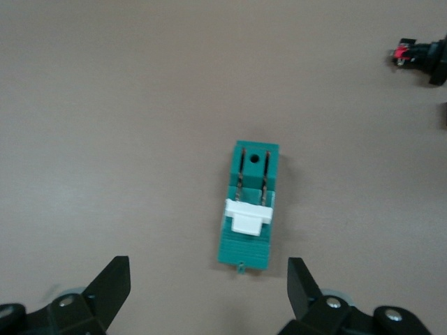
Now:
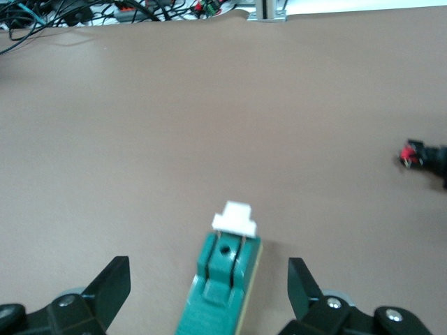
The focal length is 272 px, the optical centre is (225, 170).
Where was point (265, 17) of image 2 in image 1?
out of view
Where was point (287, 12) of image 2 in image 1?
out of view
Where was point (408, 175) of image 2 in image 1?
[399, 74]
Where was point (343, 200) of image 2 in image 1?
[343, 104]
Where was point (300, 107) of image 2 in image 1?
[292, 10]
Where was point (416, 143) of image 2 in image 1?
[409, 41]
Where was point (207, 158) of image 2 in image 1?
[203, 74]
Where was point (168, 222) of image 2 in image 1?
[179, 143]
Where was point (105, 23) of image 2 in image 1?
out of view
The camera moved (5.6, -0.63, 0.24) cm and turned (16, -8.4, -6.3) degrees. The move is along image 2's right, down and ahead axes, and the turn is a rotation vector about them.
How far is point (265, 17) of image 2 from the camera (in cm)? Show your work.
In image 1: out of view, so can't triangulate
Depth ≈ 56.4 cm
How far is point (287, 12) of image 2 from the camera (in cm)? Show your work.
In image 1: out of view, so can't triangulate
Depth ≈ 57.9 cm
